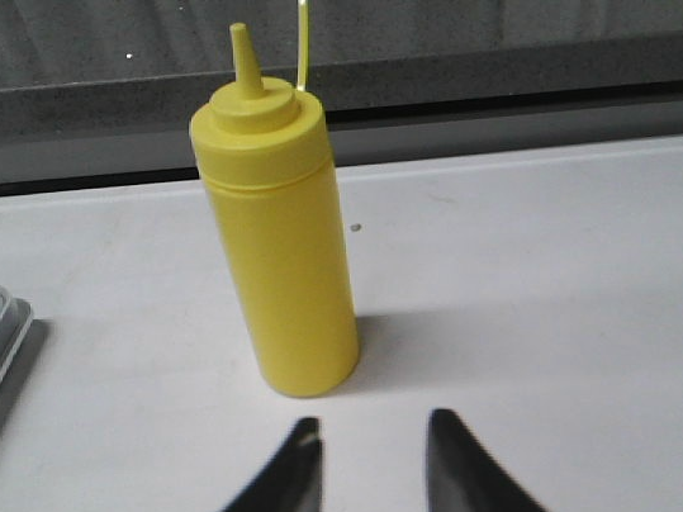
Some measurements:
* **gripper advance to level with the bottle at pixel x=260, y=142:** 167mm
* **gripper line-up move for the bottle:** 51mm left / 37mm up
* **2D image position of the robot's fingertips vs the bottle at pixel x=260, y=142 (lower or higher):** lower
